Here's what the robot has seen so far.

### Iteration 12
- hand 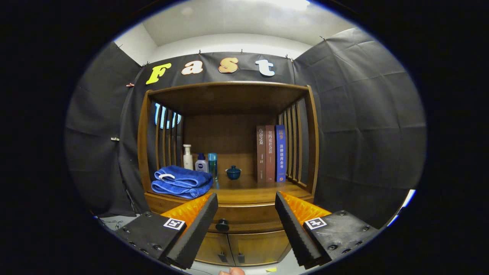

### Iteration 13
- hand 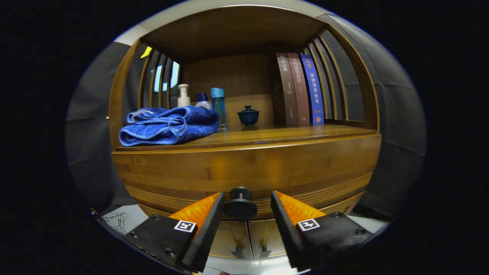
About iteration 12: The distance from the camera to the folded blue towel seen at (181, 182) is 33.6 centimeters.
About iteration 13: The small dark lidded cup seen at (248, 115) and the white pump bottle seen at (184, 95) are 23.0 centimeters apart.

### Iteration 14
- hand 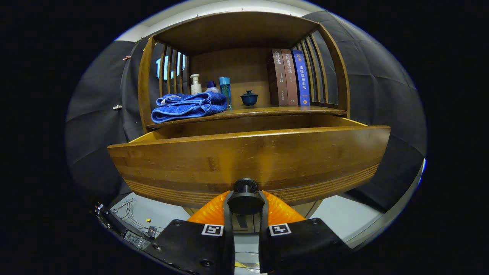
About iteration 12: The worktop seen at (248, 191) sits 40.1 centimeters from the camera.
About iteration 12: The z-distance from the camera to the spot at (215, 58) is 98.9 centimeters.
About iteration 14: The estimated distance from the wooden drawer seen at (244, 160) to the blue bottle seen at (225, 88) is 39.8 centimeters.
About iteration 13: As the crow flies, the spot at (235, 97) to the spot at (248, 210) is 45.7 centimeters.
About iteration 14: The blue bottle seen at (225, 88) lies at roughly 42.2 centimeters from the camera.
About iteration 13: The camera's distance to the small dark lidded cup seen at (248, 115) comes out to 36.8 centimeters.
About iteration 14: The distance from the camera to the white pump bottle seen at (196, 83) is 41.7 centimeters.
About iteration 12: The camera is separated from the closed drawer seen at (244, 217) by 29.2 centimeters.
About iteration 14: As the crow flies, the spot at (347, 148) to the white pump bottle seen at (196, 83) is 52.2 centimeters.
